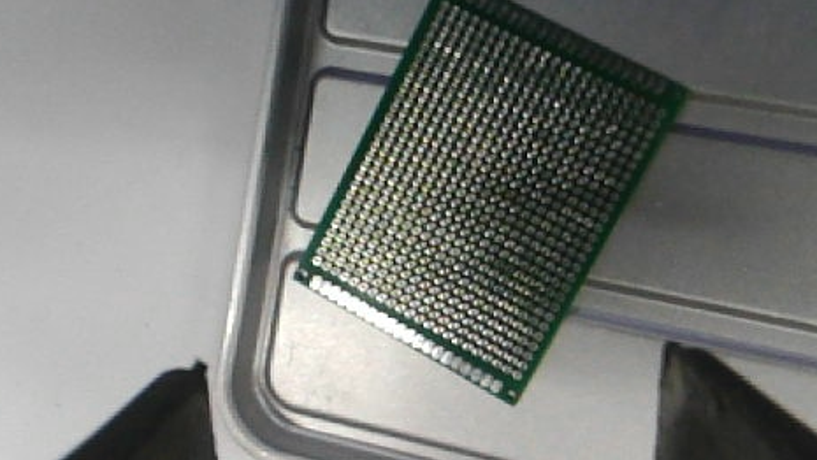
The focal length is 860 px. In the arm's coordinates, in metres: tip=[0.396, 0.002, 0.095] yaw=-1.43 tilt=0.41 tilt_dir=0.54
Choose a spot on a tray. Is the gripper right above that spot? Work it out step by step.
Tray: at (800, 234)
Going straight down, the gripper lands at: (496, 331)
Offset right in the image ≈ 0.065 m
Offset up in the image ≈ 0.021 m
Image right, in the arm's axes = (cos(yaw), sin(yaw)) = (cos(-1.43), sin(-1.43)) = (0.140, -0.990)
Image up, in the arm's axes = (-sin(yaw), cos(yaw)) = (0.990, 0.140)
Move = offset right × image right + offset up × image up = 0.065 × (0.140, -0.990) + 0.021 × (0.990, 0.140) = (0.030, -0.061) m
New position = tip + move = (0.396, 0.002) + (0.030, -0.061) = (0.426, -0.059) m
Length of the move = √(0.030² + (-0.061)²) = 0.068 m
Lined up (within 0.02 m)? 0.068 ≥ 0.02, so no
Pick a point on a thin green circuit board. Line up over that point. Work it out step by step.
Thin green circuit board: at (512, 141)
Going straight down, the gripper lands at: (496, 331)
Offset right in the image ≈ 0.004 m
Offset up in the image ≈ 0.043 m
Image right, in the arm's axes = (cos(yaw), sin(yaw)) = (cos(-1.43), sin(-1.43)) = (0.140, -0.990)
Image up, in the arm's axes = (-sin(yaw), cos(yaw)) = (0.990, 0.140)
Move = offset right × image right + offset up × image up = 0.004 × (0.140, -0.990) + 0.043 × (0.990, 0.140) = (0.043, 0.002) m
New position = tip + move = (0.396, 0.002) + (0.043, 0.002) = (0.439, 0.004) m
Length of the move = √(0.043² + 0.002²) = 0.043 m
Lined up to begin with (within 0.02 m)? 0.043 ≥ 0.02, so no
